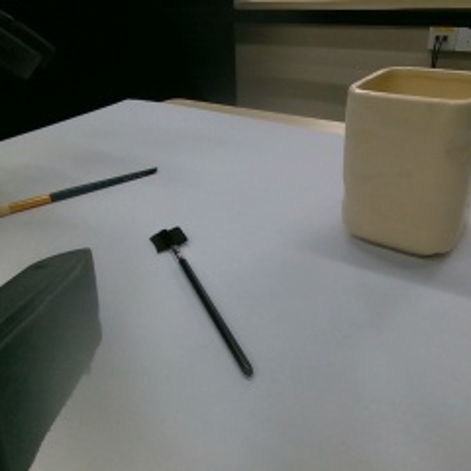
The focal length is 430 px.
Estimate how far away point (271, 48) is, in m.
1.703
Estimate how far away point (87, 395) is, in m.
0.216
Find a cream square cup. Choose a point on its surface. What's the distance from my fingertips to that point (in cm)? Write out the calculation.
Where the fingertips would meet: at (298, 259), depth ≈ 11.2 cm
Cream square cup: at (418, 156), depth ≈ 25.6 cm
Ahead = object depth - fingertip depth = 25.6 - 11.2 = 14.4 cm
Right of the fingertips ≈ 8.4 cm
Down from the fingertips ≈ -5.4 cm
Straight-line distance = √(ahead² + right² + down²) = √(14.4² + 8.4² + (-5.4)²) = 17.5 cm
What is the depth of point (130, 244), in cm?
33.6
